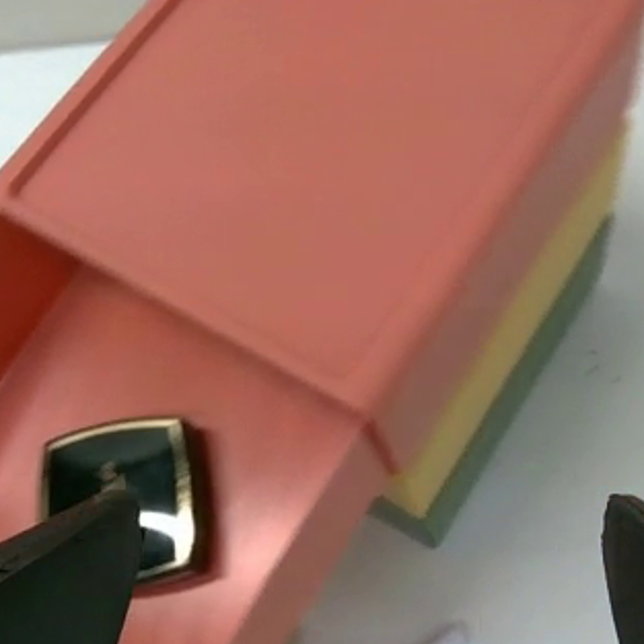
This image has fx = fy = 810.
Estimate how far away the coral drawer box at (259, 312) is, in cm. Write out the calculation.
Real size ≈ 18.8 cm
Endpoints: (21, 149), (429, 428)
Size in the image = √((429 − 21)² + (428 − 149)²) = 494 px
Depth = focal length × real size / size in the image = 810 × 18.8 / 494 = 30.8 cm
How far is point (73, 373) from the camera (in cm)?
35.2
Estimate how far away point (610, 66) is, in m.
0.289
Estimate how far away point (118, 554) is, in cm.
13.9
